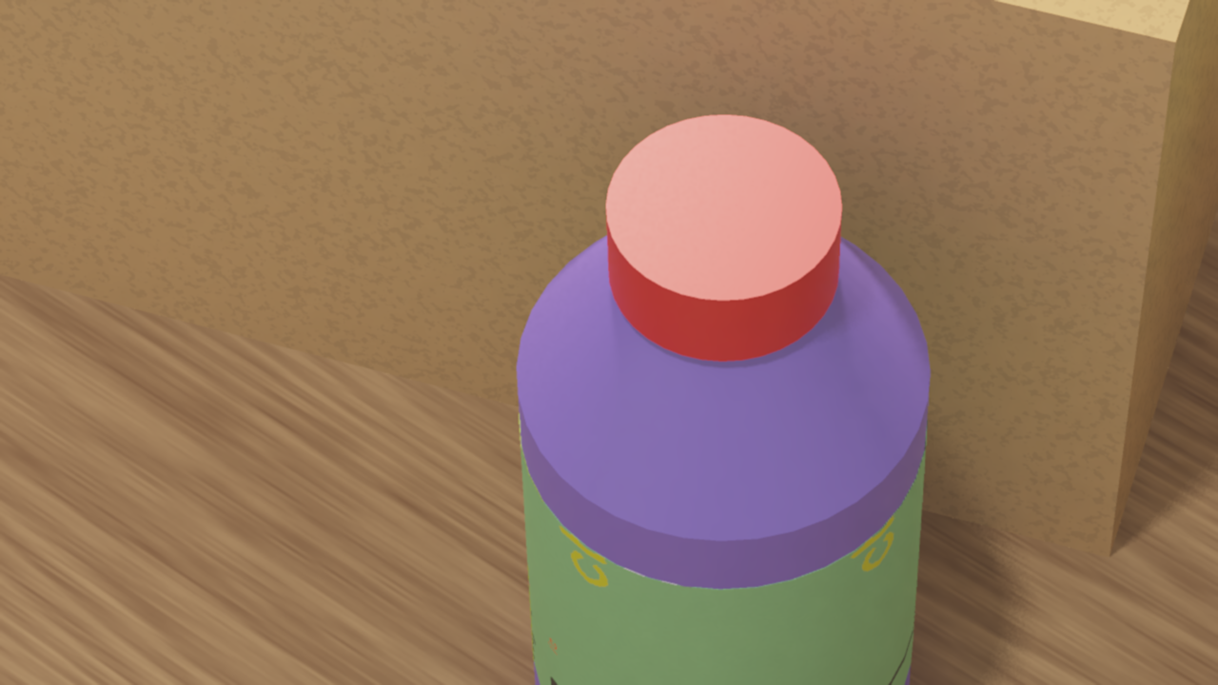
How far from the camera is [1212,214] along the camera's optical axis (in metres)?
0.711

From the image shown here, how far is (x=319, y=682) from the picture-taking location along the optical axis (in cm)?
66.8

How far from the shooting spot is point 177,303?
2.313ft

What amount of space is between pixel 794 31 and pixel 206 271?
129 millimetres

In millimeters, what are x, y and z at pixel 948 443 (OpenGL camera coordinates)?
(50, -15, -669)

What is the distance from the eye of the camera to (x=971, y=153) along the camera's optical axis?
61.3cm

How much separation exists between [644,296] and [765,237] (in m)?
0.017

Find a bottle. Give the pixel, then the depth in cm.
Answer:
[722,430], 58.0 cm

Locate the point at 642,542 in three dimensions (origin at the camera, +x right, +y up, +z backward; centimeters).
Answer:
(0.4, -2.6, -59.0)

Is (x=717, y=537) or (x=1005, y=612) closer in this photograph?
(x=717, y=537)

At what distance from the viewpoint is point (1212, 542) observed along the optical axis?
68.0cm

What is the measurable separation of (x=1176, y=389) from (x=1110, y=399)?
0.052 metres

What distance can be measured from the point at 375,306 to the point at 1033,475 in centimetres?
10.4

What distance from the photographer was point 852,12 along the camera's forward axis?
1.962ft

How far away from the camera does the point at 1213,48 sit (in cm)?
63.9

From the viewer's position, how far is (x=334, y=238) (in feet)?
2.222

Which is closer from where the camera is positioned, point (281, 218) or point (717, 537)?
point (717, 537)

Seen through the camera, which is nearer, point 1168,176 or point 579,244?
point 1168,176
